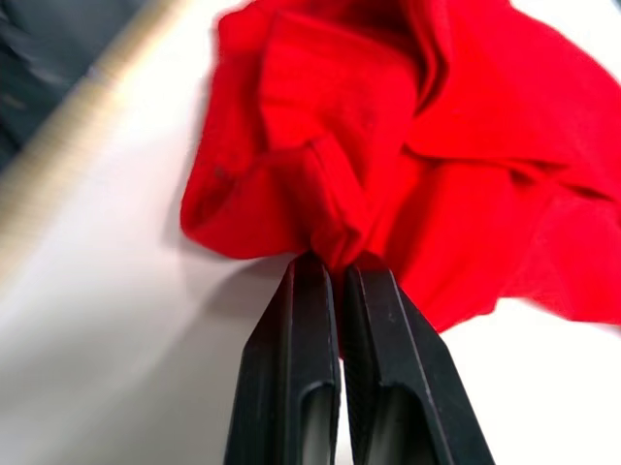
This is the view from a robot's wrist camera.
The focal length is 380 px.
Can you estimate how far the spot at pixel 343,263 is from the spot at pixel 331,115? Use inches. Approximately 1.8 in
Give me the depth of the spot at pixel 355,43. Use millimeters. Approximately 106 mm
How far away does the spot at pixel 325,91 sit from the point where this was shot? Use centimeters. Approximately 10.5 cm
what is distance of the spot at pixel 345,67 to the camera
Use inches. Approximately 4.1 in
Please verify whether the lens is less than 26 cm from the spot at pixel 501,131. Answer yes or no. Yes
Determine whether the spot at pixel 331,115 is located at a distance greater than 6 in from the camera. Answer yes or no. No
